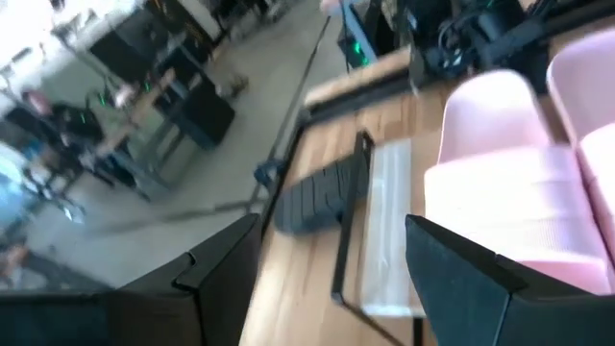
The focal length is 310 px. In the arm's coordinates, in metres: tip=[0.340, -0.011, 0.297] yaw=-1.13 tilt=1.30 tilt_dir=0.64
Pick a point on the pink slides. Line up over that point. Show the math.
Pink slides: at (509, 163)
Where the gripper would land: below the picture
Error right in the picture ≈ 0.075 m
Error up in the picture ≈ 0.083 m
Picture right, in the arm's axes = (cos(yaw), sin(yaw)) = (cos(-1.13), sin(-1.13)) = (0.427, -0.904)
Picture up, in the arm's axes = (-sin(yaw), cos(yaw)) = (0.904, 0.427)
Move = error right × picture right + error up × picture up = 0.075 × (0.427, -0.904) + 0.083 × (0.904, 0.427) = (0.107, -0.032) m
Target = tip + move = (0.340, -0.011) + (0.107, -0.032) = (0.447, -0.043) m
Distance to move = √(0.107² + (-0.032)²) = 0.112 m
Already lined up (within 0.02 m)? 0.112 ≥ 0.02, so no
